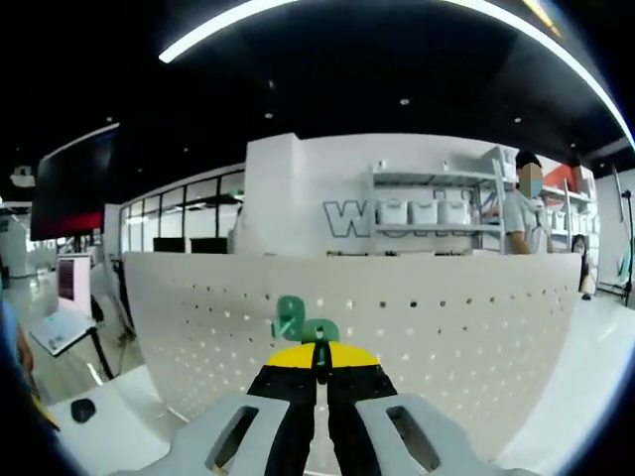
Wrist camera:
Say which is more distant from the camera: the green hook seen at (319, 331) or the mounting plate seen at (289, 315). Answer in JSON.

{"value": "mounting plate"}

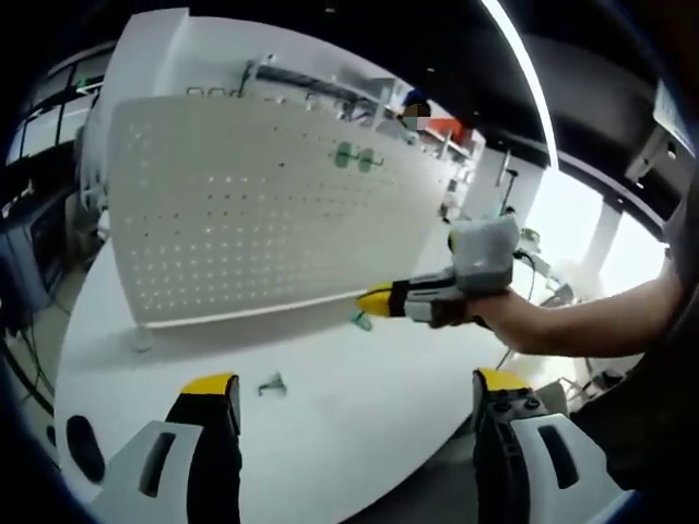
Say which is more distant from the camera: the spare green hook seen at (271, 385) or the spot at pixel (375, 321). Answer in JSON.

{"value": "spot at pixel (375, 321)"}

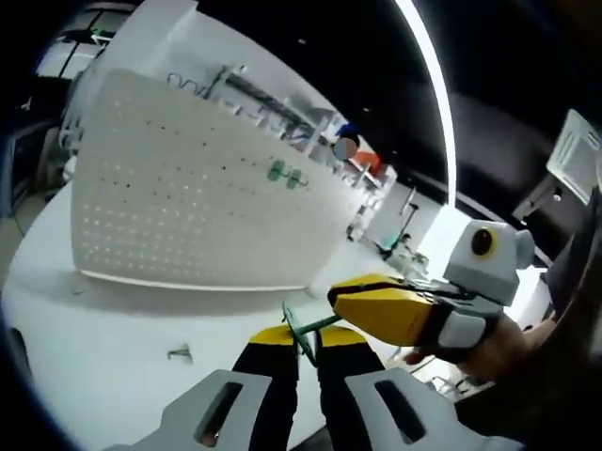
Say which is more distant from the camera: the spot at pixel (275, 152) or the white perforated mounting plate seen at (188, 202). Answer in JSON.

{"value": "spot at pixel (275, 152)"}

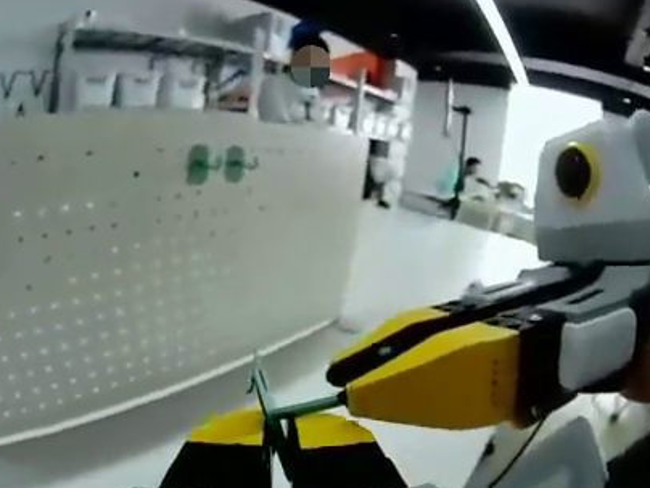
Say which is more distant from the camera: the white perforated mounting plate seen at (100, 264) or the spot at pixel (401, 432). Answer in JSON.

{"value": "spot at pixel (401, 432)"}

